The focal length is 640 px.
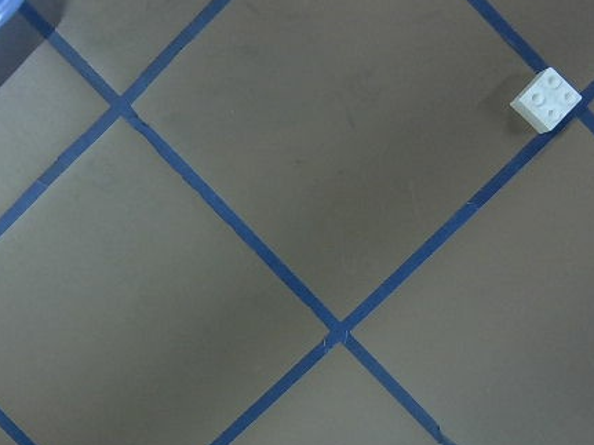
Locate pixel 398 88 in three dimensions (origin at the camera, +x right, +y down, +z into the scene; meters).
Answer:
(0.074, -0.098, 0.484)

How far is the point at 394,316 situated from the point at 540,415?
134mm

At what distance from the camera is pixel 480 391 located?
0.488 metres

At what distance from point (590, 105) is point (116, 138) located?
0.350 m

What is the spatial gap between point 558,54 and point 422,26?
101mm

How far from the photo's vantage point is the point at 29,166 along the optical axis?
480mm

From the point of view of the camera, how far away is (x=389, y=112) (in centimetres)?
48.4

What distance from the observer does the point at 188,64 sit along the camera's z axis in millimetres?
481

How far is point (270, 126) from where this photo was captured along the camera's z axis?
0.483 meters

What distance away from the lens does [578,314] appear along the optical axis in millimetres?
488

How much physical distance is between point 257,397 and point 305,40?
0.271 meters

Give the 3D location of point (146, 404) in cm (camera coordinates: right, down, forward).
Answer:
(-11.6, 14.1, 48.4)

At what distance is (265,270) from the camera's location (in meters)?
0.484

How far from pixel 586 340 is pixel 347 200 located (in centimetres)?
20.8

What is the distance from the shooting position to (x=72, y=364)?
1.584 ft

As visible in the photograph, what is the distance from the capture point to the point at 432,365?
487 mm

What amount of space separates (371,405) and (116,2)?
35.8 centimetres

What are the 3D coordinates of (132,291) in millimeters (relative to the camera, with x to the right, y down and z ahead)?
(-126, 53, 483)
